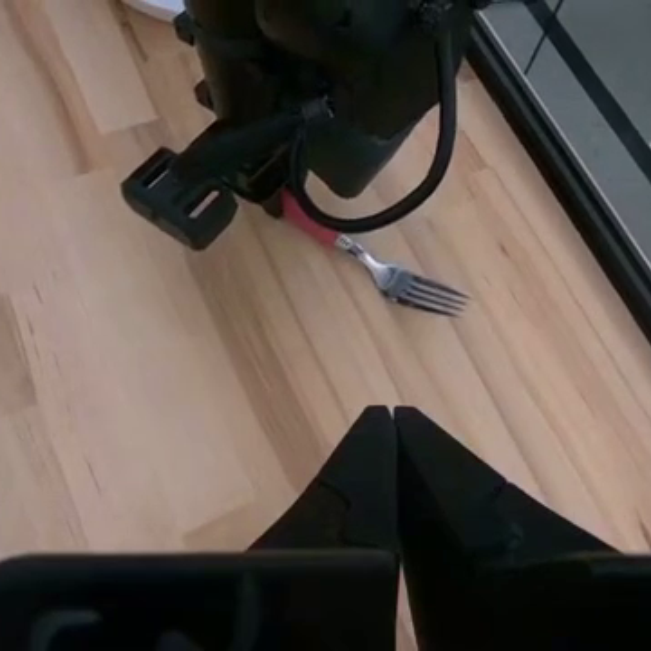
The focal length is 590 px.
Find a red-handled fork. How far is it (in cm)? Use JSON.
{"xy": [407, 288], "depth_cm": 40.0}
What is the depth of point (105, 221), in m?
0.382
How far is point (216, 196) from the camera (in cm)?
31.7
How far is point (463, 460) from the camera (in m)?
0.083
